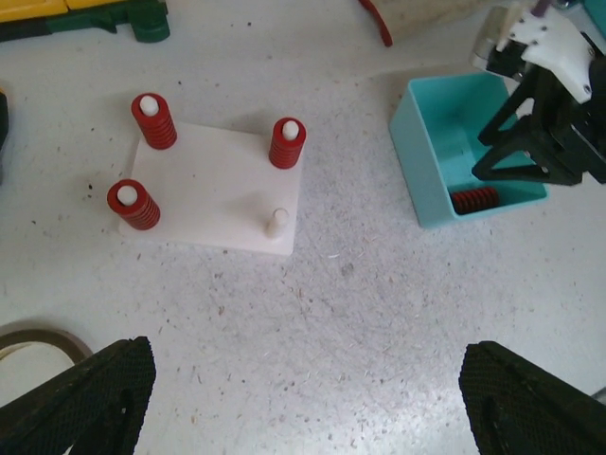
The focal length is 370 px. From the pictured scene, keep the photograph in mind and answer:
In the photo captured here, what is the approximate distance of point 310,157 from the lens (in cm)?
39.5

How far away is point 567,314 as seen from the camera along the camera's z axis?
1.323ft

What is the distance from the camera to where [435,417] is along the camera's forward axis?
0.350 meters

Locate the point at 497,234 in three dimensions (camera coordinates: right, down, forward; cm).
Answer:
(21.2, 0.3, 41.2)

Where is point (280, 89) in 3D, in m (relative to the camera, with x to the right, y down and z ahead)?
(-0.031, -0.158, 0.408)

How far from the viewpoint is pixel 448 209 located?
1.123ft

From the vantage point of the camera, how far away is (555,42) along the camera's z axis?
246 mm

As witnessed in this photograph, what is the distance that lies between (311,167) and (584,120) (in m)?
0.235

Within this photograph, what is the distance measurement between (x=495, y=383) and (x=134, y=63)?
432 mm

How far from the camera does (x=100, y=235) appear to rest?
337 mm

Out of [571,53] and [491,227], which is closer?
[571,53]

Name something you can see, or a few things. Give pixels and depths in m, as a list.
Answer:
- flat white square peg plate [213,180]: 0.357 m

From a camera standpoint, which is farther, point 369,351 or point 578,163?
point 369,351

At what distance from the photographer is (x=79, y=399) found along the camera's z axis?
6.8 cm

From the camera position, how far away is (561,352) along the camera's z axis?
0.391 metres

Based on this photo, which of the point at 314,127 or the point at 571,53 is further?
the point at 314,127

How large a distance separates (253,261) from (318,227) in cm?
7.4

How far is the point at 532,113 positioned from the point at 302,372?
28.8 cm
